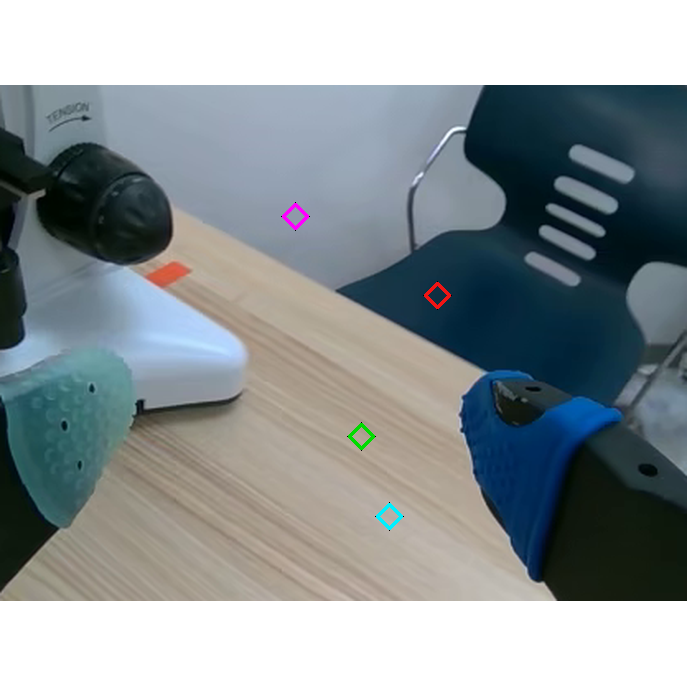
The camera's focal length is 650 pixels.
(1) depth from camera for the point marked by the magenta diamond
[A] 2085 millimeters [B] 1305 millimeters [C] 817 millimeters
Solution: [B]
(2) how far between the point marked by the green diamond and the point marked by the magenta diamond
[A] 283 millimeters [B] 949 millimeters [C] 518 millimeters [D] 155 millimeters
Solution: [B]
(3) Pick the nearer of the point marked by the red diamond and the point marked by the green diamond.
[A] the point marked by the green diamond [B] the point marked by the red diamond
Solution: [A]
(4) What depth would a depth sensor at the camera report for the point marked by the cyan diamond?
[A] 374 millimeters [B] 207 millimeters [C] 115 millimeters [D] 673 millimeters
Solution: [A]
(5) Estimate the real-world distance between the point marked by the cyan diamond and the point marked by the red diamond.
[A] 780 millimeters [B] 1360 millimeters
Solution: [A]
